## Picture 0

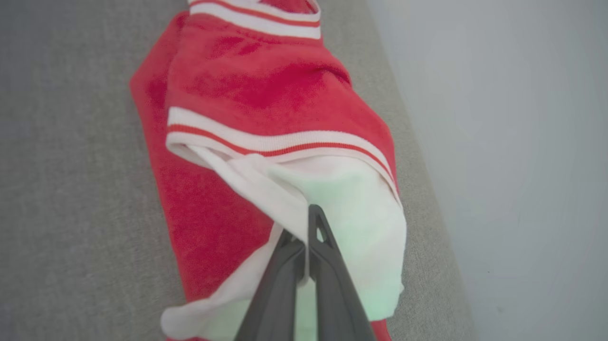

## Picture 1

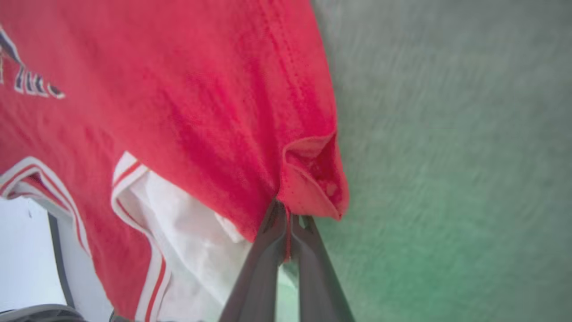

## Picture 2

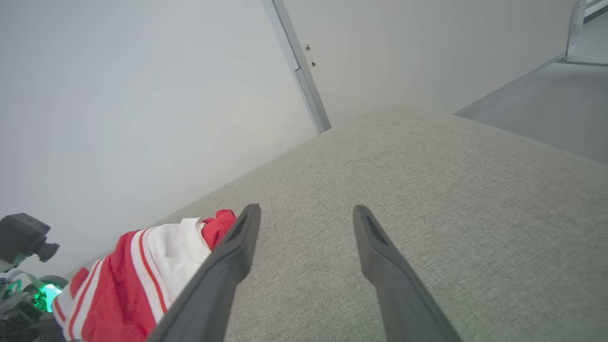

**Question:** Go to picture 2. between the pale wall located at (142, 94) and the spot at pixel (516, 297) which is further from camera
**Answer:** the pale wall located at (142, 94)

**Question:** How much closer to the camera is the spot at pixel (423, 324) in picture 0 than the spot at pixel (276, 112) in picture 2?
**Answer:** 33.4 cm

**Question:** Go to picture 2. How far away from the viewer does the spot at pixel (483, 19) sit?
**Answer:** 68.3 cm

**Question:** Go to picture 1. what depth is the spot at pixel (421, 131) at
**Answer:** 7.9 cm

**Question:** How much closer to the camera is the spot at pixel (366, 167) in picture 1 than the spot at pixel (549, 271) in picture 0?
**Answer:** 18.3 cm

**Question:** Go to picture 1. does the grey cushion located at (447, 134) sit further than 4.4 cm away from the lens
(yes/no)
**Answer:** yes

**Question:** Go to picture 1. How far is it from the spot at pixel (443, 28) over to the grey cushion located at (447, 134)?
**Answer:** 3.5 cm

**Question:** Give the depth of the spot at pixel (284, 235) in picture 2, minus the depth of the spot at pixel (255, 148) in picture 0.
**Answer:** 12.8 cm

